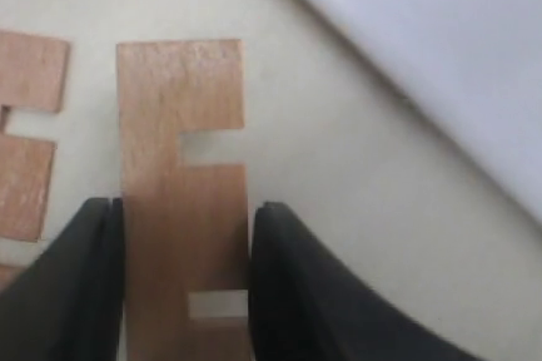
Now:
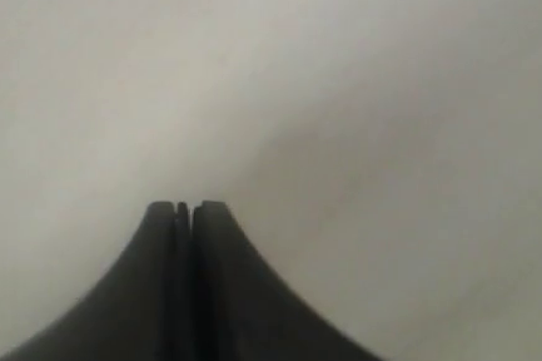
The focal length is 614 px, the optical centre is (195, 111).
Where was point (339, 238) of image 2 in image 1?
out of view
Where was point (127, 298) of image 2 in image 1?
on the gripper
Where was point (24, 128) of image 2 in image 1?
out of view
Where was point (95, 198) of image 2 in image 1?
out of view
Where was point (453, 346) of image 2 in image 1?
out of view
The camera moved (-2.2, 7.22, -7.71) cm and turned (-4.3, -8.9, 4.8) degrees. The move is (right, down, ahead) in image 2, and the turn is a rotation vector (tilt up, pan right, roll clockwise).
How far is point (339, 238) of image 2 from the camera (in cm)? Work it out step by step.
Same point in image 1: out of view, so can't triangulate
Estimated depth: about 23.3 cm
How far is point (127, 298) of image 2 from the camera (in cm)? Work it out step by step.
Same point in image 1: it moves with the camera, so can't triangulate
Estimated depth: about 8.0 cm
